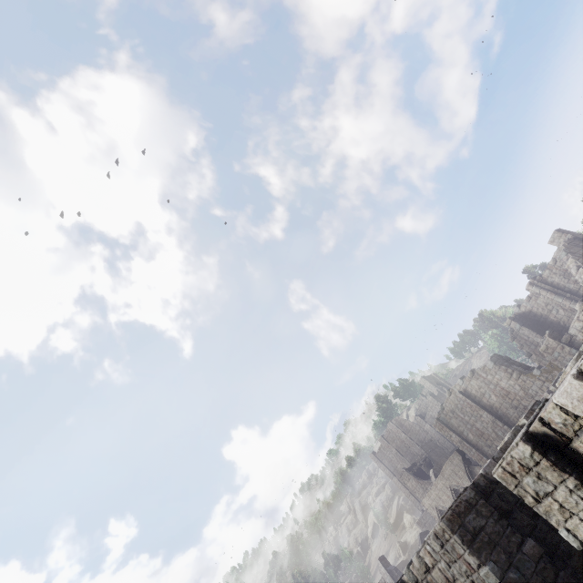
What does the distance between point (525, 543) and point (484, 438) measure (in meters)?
26.3

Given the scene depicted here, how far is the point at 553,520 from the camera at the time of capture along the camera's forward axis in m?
4.76

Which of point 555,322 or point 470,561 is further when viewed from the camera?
point 555,322

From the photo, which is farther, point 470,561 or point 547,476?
point 470,561

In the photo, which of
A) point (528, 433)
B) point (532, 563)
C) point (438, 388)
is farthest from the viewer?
point (438, 388)

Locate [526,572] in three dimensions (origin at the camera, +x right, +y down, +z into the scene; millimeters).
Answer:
(4983, 5946, 6168)

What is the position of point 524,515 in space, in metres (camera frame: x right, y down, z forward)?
(5.83, 5.60, 7.30)

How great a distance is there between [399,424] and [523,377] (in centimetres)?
4038

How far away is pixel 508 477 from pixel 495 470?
0.23 meters

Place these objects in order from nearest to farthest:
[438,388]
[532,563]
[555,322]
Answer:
1. [532,563]
2. [555,322]
3. [438,388]

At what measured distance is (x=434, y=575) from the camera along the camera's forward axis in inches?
325

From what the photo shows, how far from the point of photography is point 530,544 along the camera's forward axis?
657 centimetres

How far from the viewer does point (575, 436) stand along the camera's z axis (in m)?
4.27

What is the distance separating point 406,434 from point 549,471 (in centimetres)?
6164

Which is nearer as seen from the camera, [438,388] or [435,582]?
[435,582]

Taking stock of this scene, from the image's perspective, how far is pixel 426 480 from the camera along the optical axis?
45.2 metres

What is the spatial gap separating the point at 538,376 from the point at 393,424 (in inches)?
1653

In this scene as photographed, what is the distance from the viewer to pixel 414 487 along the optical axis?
152 feet

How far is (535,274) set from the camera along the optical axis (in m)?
68.0

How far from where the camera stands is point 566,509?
451 centimetres

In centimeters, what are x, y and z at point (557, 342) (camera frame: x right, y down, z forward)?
(1890, 366, 2075)

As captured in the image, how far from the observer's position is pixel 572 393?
405cm

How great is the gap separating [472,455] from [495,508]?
27.4 meters
